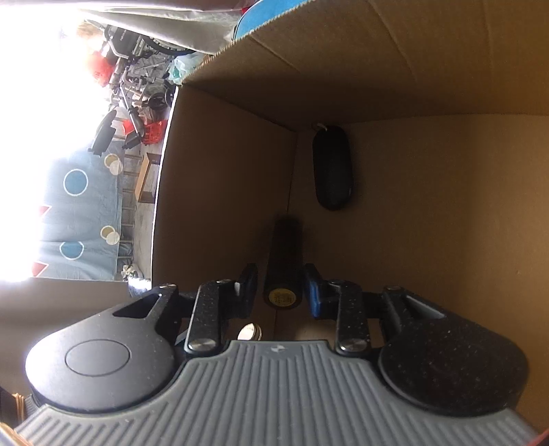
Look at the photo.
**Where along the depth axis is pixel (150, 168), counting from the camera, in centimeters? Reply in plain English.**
Pixel (150, 168) lies at roughly 158.6 centimeters from the camera.

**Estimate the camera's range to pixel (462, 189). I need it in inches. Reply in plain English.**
Pixel (462, 189) is at a depth of 5.8 inches.

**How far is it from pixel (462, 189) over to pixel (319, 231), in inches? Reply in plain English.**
From pixel (462, 189) to pixel (319, 231) it is 5.1 inches.

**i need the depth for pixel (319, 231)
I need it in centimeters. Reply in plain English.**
The range from the camera to pixel (319, 231) is 22.8 centimeters.

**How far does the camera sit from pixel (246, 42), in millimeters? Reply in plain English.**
The camera is separated from pixel (246, 42) by 122 millimeters.

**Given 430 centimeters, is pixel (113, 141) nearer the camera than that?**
Yes

